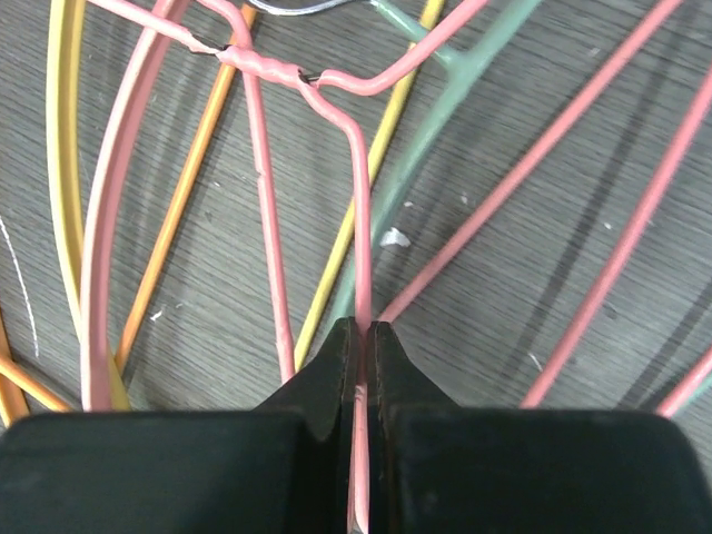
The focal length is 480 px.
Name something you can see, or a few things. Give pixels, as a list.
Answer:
- yellow hanger (67, 167)
- thin pink hanger (359, 189)

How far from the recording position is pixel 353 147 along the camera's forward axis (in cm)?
14.5

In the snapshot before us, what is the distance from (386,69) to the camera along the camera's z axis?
6.13 inches

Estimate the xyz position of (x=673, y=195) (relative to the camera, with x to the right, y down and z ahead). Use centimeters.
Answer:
(9.4, -2.1, 13.8)

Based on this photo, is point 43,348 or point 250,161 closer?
point 250,161

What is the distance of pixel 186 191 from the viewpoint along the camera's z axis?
7.14 inches

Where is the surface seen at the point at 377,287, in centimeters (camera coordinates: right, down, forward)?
(0.8, 0.7, 17.1)

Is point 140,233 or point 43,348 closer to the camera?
point 140,233

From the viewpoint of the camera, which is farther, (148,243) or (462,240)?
(148,243)

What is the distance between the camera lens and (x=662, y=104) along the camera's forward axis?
5.31 inches

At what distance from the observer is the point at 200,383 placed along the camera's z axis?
201 millimetres

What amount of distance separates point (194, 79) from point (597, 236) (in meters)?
0.149

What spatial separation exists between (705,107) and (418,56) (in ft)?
0.271

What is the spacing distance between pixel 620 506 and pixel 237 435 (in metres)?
0.025

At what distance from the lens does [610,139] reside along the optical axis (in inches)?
5.53

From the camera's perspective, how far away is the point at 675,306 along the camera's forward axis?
144 mm

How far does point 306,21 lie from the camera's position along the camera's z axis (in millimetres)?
160
